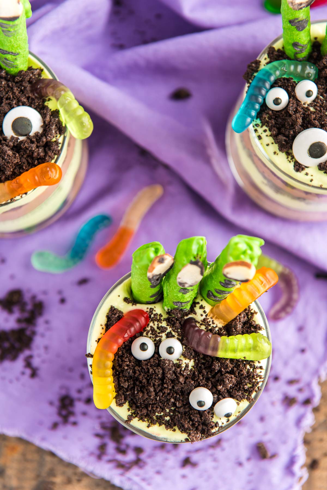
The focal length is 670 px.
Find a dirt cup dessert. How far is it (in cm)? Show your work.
Position in the image: (182, 340)
Edge pixels: (135, 431), (239, 235)
Span in the image = √((239 − 135)² + (431 − 235)²) = 222 px
Actual span ≈ 10.2 cm
Depth = focal length × actual span / span in the image = 670 × 10.2 / 222 = 30.8 cm
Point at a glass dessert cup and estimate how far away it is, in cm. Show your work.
Position in the image: (122, 410)
Edge pixels: (91, 322), (241, 418)
Span in the image = √((241 − 91)² + (418 − 322)²) = 178 px
Actual span ≈ 8.3 cm
Depth = focal length × actual span / span in the image = 670 × 8.3 / 178 = 31.2 cm
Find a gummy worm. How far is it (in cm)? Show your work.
Position in the image: (109, 353)
Edge pixels: (94, 404), (132, 309)
Span in the image = √((132 − 94)² + (404 − 309)²) = 102 px
Actual span ≈ 4.4 cm
Depth = focal length × actual span / span in the image = 670 × 4.4 / 102 = 28.9 cm
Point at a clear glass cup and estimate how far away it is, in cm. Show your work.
Position in the image: (144, 432)
Edge pixels: (87, 341), (260, 394)
Span in the image = √((260 − 87)² + (394 − 341)²) = 181 px
Actual span ≈ 8.4 cm
Depth = focal length × actual span / span in the image = 670 × 8.4 / 181 = 31.1 cm
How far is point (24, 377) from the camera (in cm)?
37.6
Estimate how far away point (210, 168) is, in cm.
37.7
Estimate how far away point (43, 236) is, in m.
0.383
